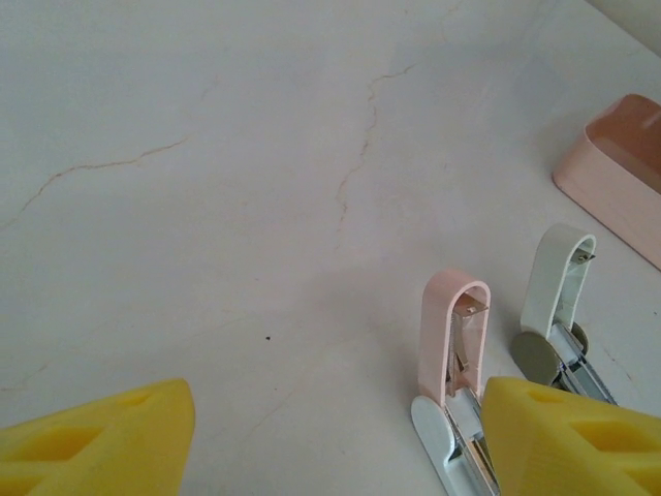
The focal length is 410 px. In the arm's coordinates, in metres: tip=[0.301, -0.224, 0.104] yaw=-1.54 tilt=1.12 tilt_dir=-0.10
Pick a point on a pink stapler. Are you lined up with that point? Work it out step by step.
Pink stapler: at (455, 299)
Where the gripper would land if it went straight down: (281, 465)
Gap right in the picture ≈ 0.050 m
Gap up in the picture ≈ 0.045 m
Picture right, in the arm's axes = (cos(yaw), sin(yaw)) = (cos(-1.54), sin(-1.54)) = (0.031, -1.000)
Picture up, in the arm's axes = (-sin(yaw), cos(yaw)) = (1.000, 0.031)
Move = gap right × picture right + gap up × picture up = 0.050 × (0.031, -1.000) + 0.045 × (1.000, 0.031) = (0.047, -0.049) m
New position = tip + move = (0.301, -0.224) + (0.047, -0.049) = (0.348, -0.273) m
Distance to move = √(0.047² + (-0.049)²) = 0.068 m
Lined up (within 0.02 m)? 0.068 ≥ 0.02, so no
